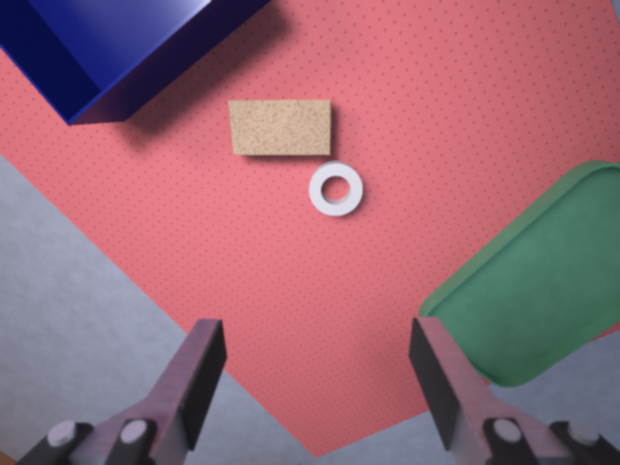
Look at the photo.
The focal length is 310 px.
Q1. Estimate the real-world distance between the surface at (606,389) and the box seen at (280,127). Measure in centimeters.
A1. approximately 168.3 cm

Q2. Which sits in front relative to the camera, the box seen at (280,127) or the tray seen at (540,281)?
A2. the box

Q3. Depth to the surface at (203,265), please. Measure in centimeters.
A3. approximately 39.4 cm

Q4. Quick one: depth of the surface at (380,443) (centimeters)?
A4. approximately 140.7 cm

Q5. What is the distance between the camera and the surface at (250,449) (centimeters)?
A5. approximately 146.6 cm

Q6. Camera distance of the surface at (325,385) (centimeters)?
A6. approximately 46.0 cm

